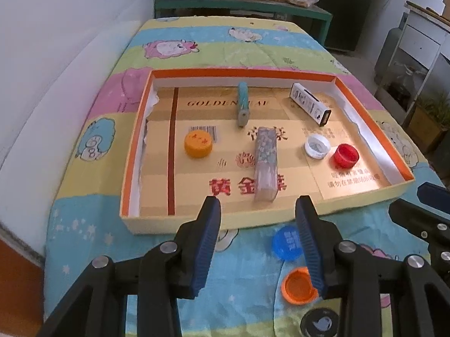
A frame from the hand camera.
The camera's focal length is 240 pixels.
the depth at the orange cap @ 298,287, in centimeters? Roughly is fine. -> About 16 centimeters.
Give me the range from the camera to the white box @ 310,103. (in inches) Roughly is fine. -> About 13 inches.
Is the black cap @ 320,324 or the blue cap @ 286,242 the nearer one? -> The black cap.
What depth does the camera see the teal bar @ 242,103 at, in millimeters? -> About 279 millimeters.
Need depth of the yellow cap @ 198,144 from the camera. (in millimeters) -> About 234 millimeters.
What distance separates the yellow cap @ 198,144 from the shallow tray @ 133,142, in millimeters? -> About 66 millimeters.
